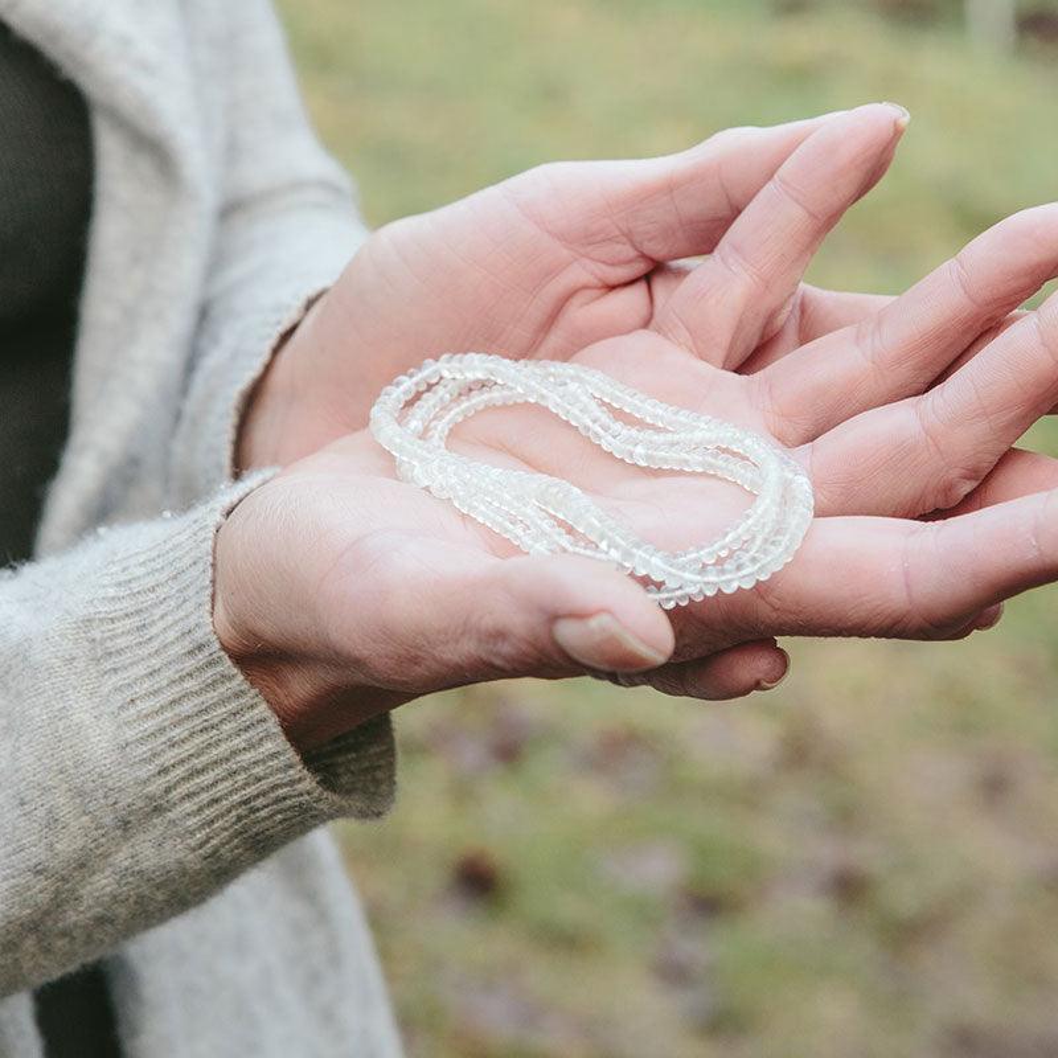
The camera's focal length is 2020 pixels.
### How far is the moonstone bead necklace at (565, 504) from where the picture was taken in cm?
about 35.2 centimetres

